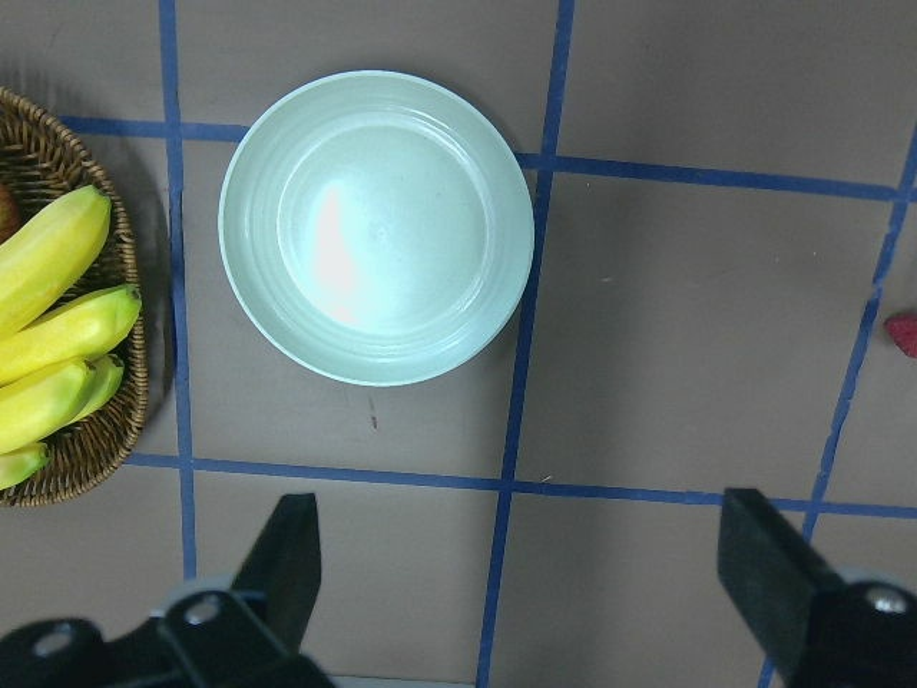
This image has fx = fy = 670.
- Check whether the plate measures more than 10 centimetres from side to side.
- yes
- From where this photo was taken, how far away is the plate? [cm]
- 44.1 centimetres
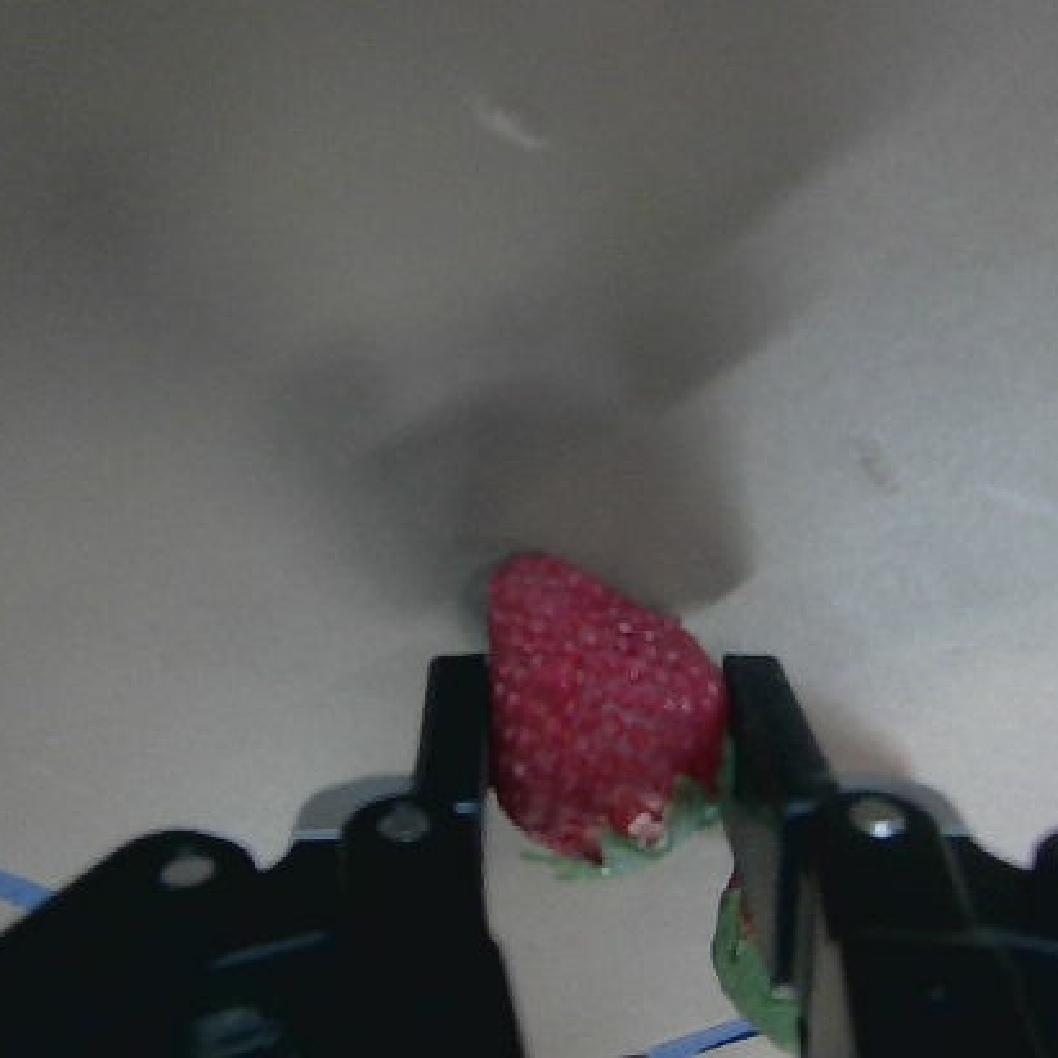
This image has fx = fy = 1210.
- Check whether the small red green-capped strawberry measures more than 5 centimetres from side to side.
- no
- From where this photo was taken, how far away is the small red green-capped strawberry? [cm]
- 14.0 centimetres
